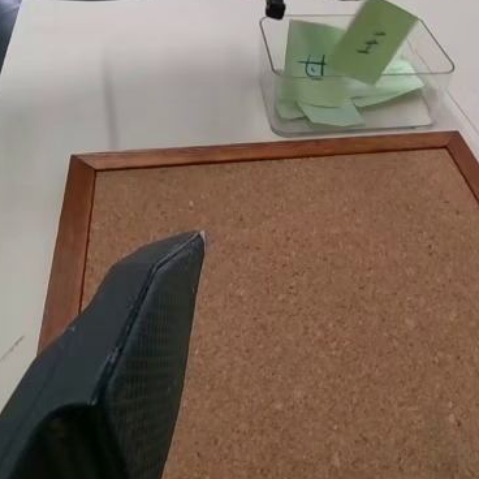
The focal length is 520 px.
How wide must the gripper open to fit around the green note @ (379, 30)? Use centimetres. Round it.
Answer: 5 cm
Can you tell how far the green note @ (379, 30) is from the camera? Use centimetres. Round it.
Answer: 41 cm
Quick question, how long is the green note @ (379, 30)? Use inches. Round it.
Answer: 3 in
